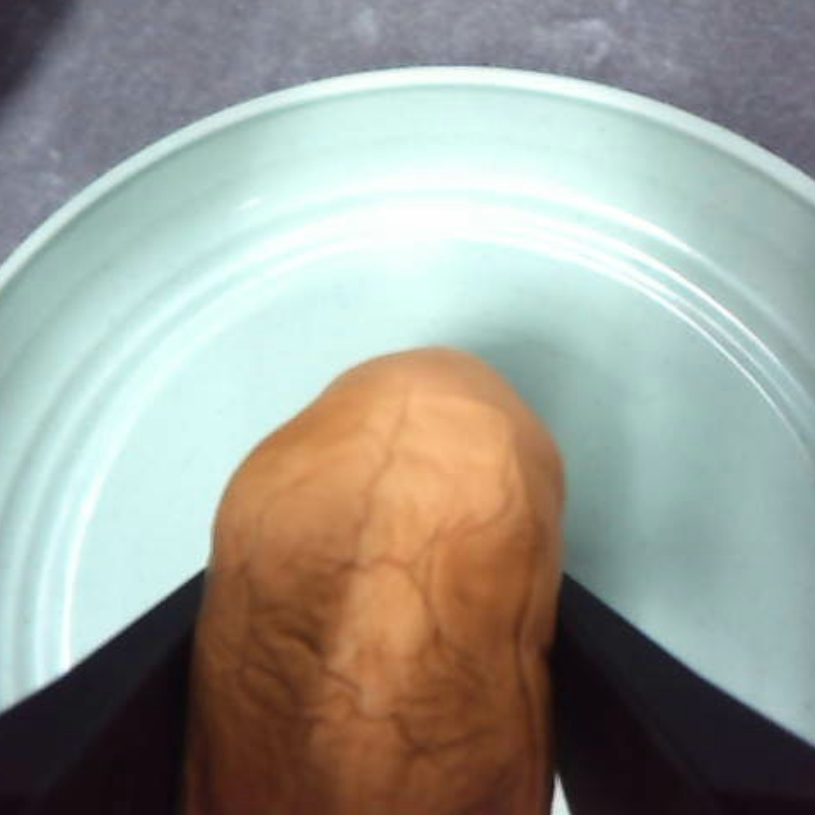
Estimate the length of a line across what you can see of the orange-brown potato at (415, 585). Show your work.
Real size: about 4.1 cm
Opposite edges: (208, 577), (556, 591)
Size in pixels = sqrt((556 - 208)^2 + (591 - 577)^2) = 348 px
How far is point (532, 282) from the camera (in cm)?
14.9
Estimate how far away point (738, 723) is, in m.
0.078
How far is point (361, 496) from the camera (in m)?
0.083
